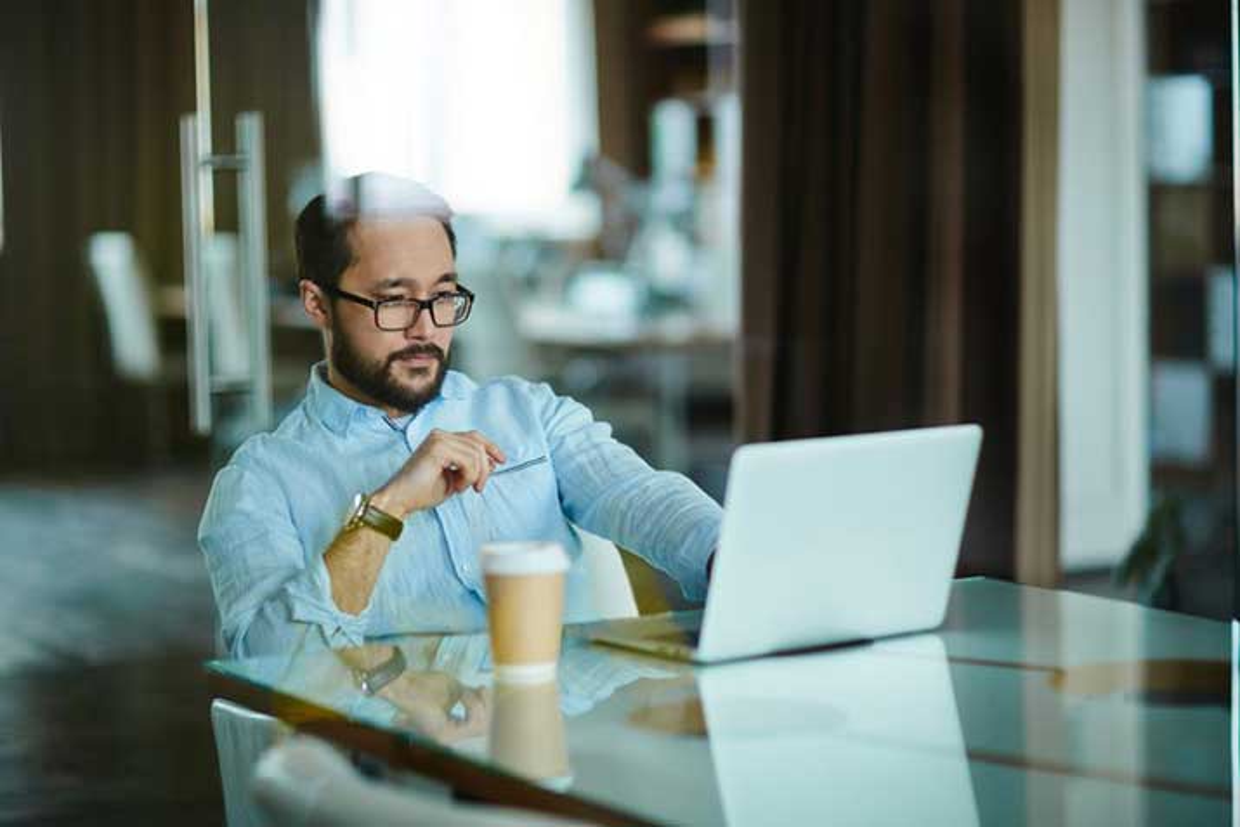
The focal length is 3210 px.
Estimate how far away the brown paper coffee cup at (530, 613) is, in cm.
400.3
